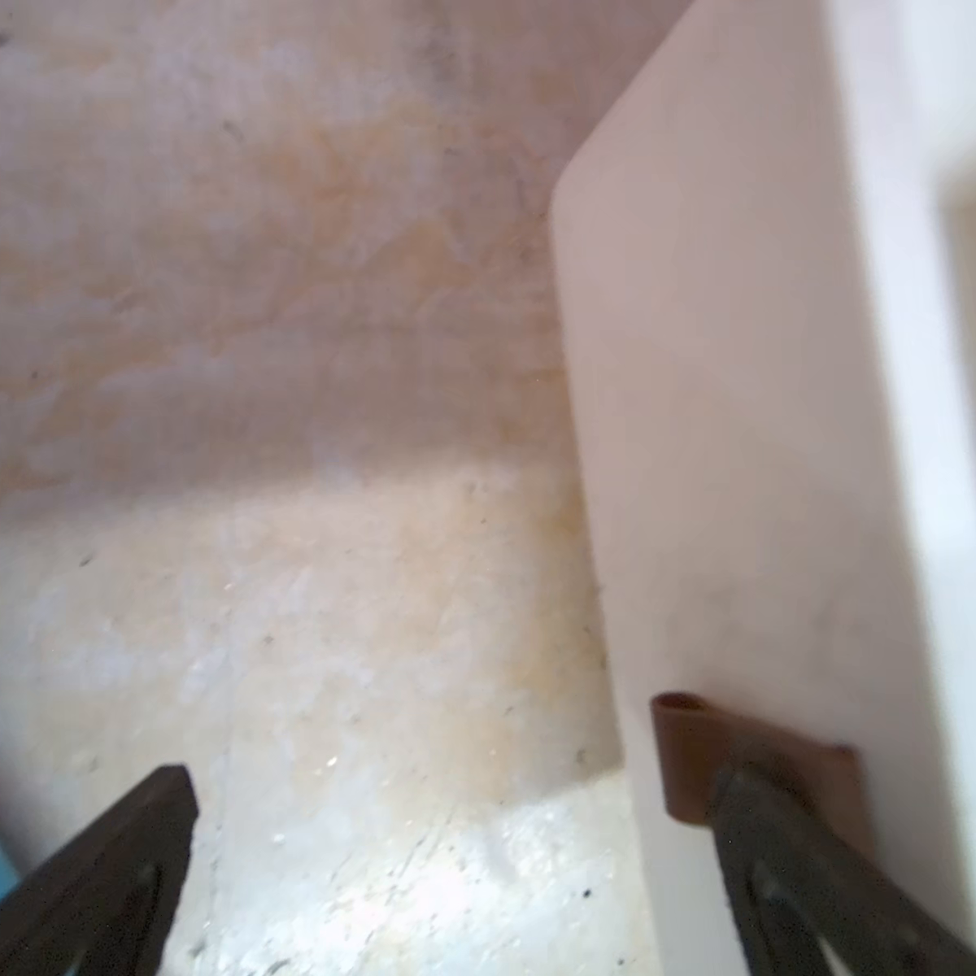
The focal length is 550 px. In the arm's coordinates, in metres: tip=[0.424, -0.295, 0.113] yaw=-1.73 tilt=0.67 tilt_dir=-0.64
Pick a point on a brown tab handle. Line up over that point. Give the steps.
Brown tab handle: pixel (760, 761)
Going straight down, the gripper lands at: (353, 672)
Error right in the image ≈ 0.044 m
Error up in the image ≈ 0.007 m, ignoring height (the point only appears below the landing spot because of the viewpoint)
Image right, in the arm's axes = (cos(yaw), sin(yaw)) = (cos(-1.73), sin(-1.73)) = (-0.159, -0.987)
Image up, in the arm's axes = (-sin(yaw), cos(yaw)) = (0.987, -0.159)
Move = error right × image right + error up × image up = 0.044 × (-0.159, -0.987) + 0.007 × (0.987, -0.159) = (0.000, -0.045) m
Goal = tip + move = (0.424, -0.295) + (0.000, -0.045) = (0.424, -0.340) m
Length of the move = √(0.000² + (-0.045)²) = 0.045 m
Lined up before moving (within 0.02 m)? 0.045 ≥ 0.02, so no
